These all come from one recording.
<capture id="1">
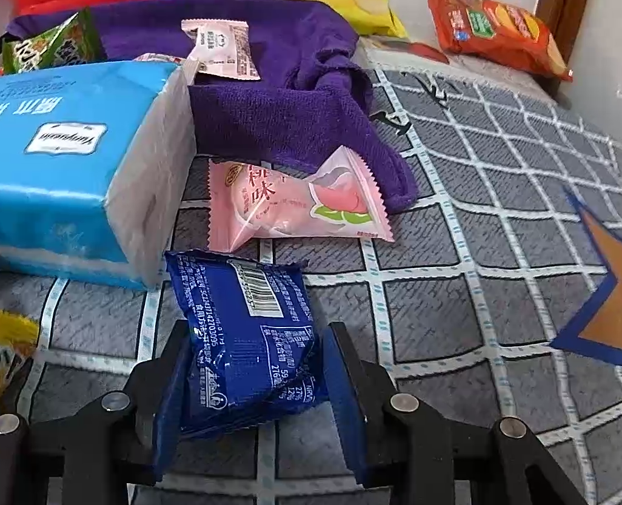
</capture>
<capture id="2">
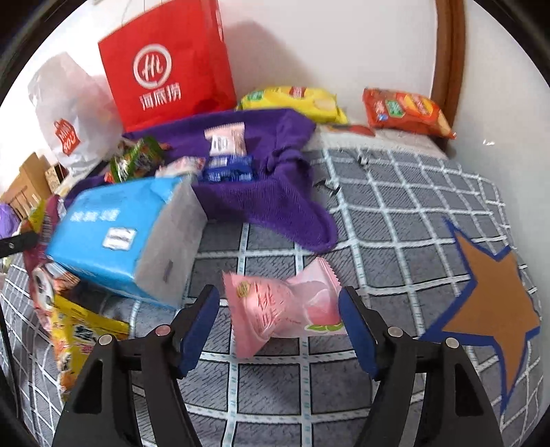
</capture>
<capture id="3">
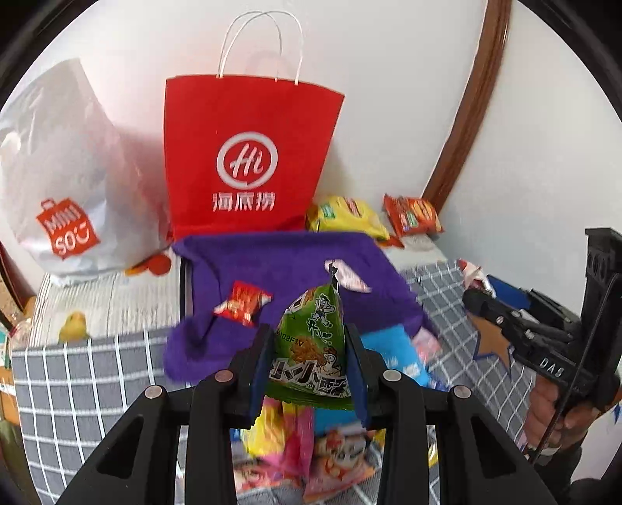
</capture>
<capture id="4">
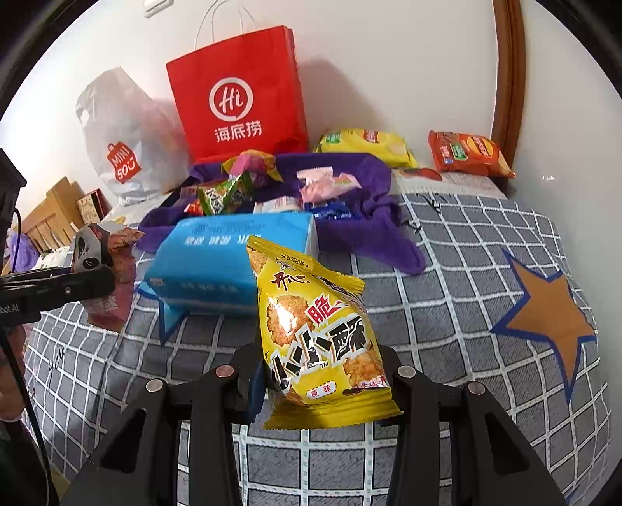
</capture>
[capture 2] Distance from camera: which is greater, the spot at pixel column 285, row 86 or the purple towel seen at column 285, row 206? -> Between the purple towel seen at column 285, row 206 and the spot at pixel column 285, row 86, the one that lies farther from the camera is the spot at pixel column 285, row 86.
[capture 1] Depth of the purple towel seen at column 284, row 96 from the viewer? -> Measured from the camera, the purple towel seen at column 284, row 96 is 0.160 metres away.
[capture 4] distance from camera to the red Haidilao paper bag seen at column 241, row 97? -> From the look of it, the red Haidilao paper bag seen at column 241, row 97 is 0.319 metres from the camera.
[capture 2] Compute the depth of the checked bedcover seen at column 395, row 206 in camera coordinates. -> The checked bedcover seen at column 395, row 206 appears at a camera distance of 0.179 metres.
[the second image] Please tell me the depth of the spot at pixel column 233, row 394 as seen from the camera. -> The range from the camera to the spot at pixel column 233, row 394 is 0.096 metres.
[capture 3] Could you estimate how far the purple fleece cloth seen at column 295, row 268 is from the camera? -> From the look of it, the purple fleece cloth seen at column 295, row 268 is 0.384 metres from the camera.
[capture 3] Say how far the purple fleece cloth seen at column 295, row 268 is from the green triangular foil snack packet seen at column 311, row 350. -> The green triangular foil snack packet seen at column 311, row 350 lies at a distance from the purple fleece cloth seen at column 295, row 268 of about 0.283 metres.
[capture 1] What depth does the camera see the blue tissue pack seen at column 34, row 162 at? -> The depth of the blue tissue pack seen at column 34, row 162 is 0.090 metres.
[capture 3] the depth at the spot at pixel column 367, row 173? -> The estimated depth of the spot at pixel column 367, row 173 from the camera is 0.544 metres.
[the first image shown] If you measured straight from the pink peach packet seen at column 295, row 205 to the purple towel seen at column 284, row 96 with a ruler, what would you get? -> As the crow flies, the pink peach packet seen at column 295, row 205 to the purple towel seen at column 284, row 96 is 0.057 metres.
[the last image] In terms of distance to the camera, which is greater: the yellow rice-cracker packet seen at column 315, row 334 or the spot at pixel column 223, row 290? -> Between the yellow rice-cracker packet seen at column 315, row 334 and the spot at pixel column 223, row 290, the greater distance from the camera belongs to the spot at pixel column 223, row 290.
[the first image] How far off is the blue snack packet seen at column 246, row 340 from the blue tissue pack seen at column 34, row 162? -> Straight-line distance, the blue tissue pack seen at column 34, row 162 to the blue snack packet seen at column 246, row 340: 0.086 metres.
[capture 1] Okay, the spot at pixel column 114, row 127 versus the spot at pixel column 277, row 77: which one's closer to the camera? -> Measured from the camera, the closer of the spot at pixel column 114, row 127 and the spot at pixel column 277, row 77 is the spot at pixel column 114, row 127.
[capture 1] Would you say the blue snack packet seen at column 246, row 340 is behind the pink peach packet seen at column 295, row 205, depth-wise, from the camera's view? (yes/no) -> No.
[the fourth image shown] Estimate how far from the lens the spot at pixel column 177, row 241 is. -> Measured from the camera, the spot at pixel column 177, row 241 is 0.202 metres away.
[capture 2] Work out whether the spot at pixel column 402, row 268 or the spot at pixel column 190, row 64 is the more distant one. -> Given the spot at pixel column 402, row 268 and the spot at pixel column 190, row 64, the farther one from the lens is the spot at pixel column 190, row 64.
